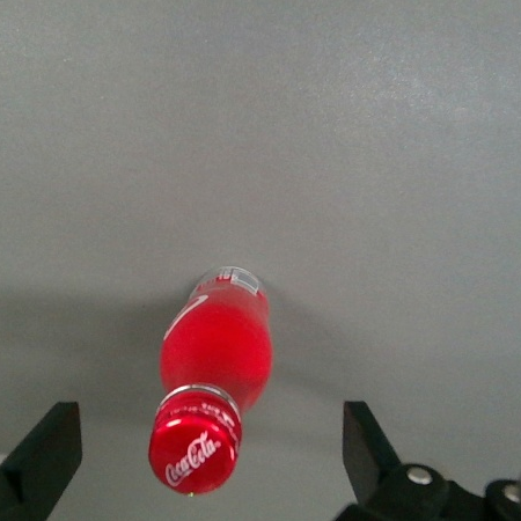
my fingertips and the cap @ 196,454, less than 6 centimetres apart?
yes
